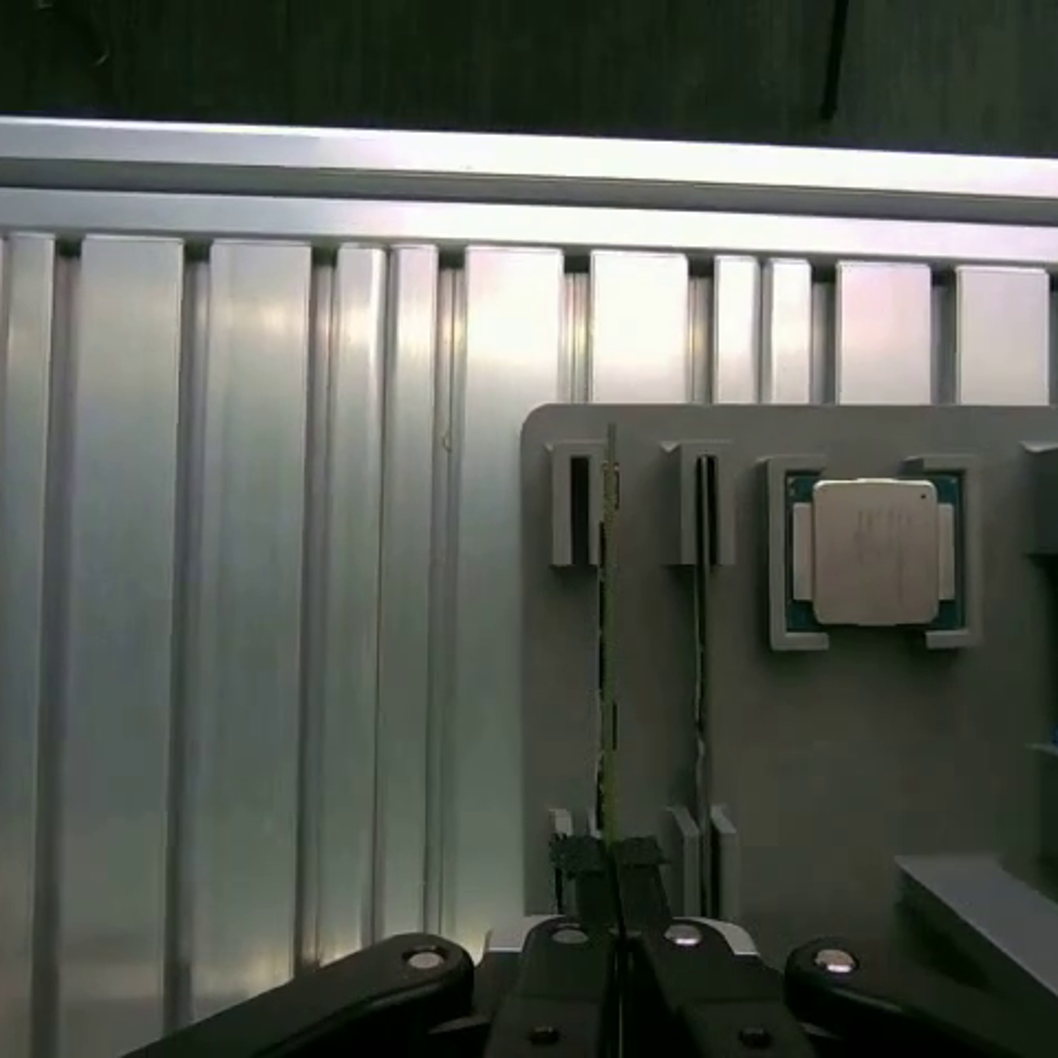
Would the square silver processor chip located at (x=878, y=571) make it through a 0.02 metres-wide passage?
nope
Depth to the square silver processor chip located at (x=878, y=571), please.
From where the picture was taken, the square silver processor chip located at (x=878, y=571) is about 0.26 metres away.
